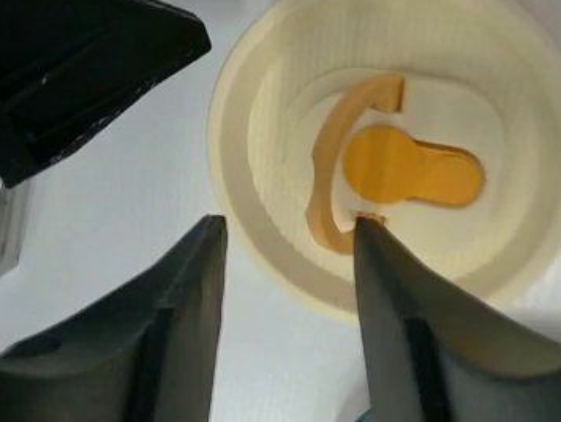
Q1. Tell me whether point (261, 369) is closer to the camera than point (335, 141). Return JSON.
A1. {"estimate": false}

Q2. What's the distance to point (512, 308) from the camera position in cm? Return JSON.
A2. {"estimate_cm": 25.8}

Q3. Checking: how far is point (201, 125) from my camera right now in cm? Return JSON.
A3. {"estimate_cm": 27.9}

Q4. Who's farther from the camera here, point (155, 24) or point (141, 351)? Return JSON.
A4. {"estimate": "point (155, 24)"}

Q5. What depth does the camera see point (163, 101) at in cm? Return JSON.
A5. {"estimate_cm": 28.1}

